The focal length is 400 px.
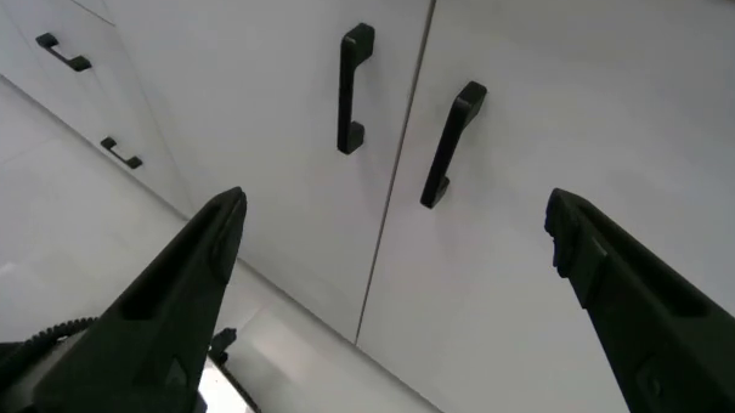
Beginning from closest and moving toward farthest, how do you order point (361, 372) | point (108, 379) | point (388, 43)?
point (108, 379) → point (388, 43) → point (361, 372)

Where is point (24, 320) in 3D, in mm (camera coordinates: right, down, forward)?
(-688, 228, 781)

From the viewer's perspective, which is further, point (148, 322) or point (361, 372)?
point (361, 372)

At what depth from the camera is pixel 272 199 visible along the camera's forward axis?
528mm

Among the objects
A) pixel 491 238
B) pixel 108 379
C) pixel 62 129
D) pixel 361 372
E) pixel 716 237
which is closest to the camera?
pixel 108 379

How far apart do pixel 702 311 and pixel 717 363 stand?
0.049ft

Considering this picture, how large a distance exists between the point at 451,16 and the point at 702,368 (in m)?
0.198

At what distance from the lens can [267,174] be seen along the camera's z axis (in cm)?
48.5

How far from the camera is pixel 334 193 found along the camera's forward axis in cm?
41.2

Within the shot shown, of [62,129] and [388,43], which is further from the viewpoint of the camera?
[62,129]

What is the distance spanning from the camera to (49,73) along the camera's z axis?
2.606 feet

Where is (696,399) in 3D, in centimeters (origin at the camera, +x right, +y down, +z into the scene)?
(5.4, 3.1, 6.3)

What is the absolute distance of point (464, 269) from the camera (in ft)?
1.150

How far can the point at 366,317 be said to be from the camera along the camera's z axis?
0.591 metres

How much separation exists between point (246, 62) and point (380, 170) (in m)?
0.160

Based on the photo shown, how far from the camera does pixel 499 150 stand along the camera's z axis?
248 millimetres

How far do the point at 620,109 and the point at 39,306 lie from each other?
40.58 inches

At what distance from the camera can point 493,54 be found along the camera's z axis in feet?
0.690

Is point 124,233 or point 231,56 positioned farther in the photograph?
point 124,233

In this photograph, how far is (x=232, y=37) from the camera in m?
0.347

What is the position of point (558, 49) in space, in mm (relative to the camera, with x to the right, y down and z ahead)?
(92, -76, 189)

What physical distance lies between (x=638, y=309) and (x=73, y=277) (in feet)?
3.341

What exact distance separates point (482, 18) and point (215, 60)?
286mm
